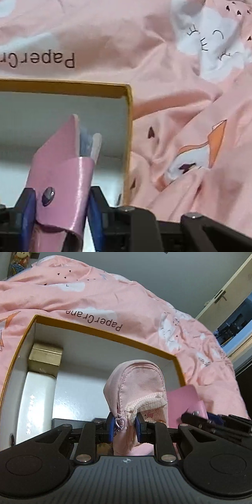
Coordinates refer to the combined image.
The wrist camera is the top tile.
Question: Of the glossy pink snap-flap wallet at pixel (63, 174) and the pink duvet at pixel (108, 18), which sits deeper in the scene?
Options: the pink duvet | the glossy pink snap-flap wallet
Answer: the pink duvet

Question: Not the pixel distance, the real one: how far is the spot at (54, 39) from the pink duvet at pixel (108, 18)?
Options: 4.5cm | 9.0cm
Answer: 9.0cm

Question: ok so the spot at (214, 197) and the spot at (27, 203), which one is further away from the camera in this shot
Options: the spot at (214, 197) | the spot at (27, 203)
Answer: the spot at (214, 197)

Question: please estimate depth for the spot at (156, 94)
Options: 89.0cm | 41.0cm
Answer: 41.0cm

